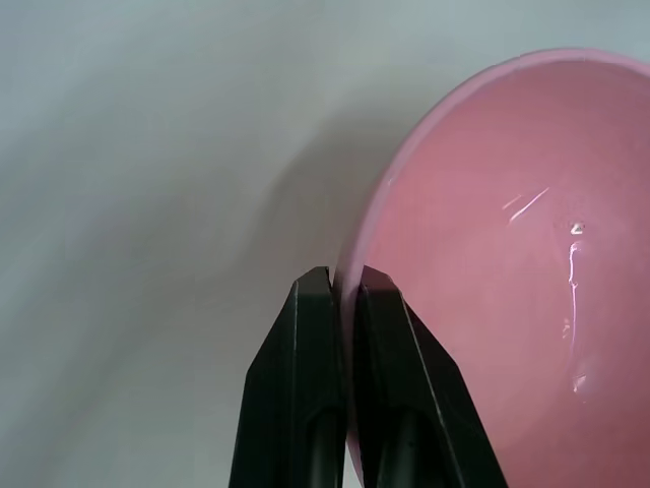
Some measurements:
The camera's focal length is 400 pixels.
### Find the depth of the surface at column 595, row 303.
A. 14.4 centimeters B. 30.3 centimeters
A.

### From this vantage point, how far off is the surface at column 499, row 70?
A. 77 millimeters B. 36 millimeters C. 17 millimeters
A.

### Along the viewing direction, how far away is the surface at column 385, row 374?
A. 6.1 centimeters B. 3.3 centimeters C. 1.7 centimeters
A.

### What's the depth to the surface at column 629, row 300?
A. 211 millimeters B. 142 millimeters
B.

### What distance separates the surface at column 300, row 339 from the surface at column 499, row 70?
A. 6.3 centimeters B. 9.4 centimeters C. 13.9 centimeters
A.

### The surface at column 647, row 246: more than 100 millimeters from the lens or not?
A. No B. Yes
B.

